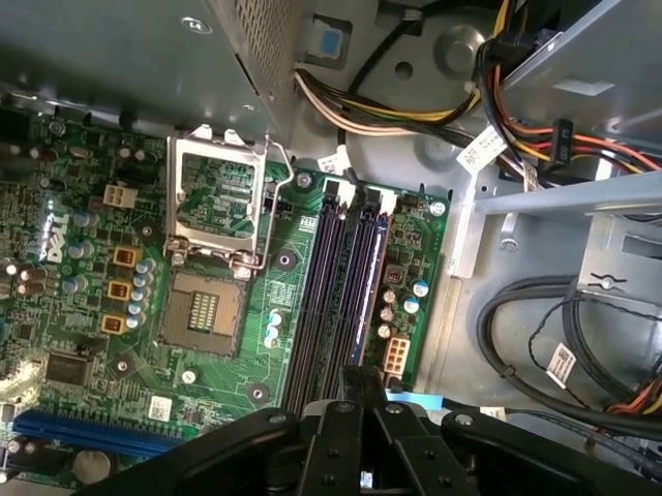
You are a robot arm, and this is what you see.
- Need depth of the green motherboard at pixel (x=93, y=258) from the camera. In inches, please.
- 8.5 inches.
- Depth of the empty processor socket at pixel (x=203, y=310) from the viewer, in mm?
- 219 millimeters.
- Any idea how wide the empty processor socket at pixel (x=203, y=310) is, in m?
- 0.042 meters.
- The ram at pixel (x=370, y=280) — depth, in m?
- 0.193 meters.
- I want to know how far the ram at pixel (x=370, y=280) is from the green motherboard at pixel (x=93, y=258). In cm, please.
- 14.8 centimeters.
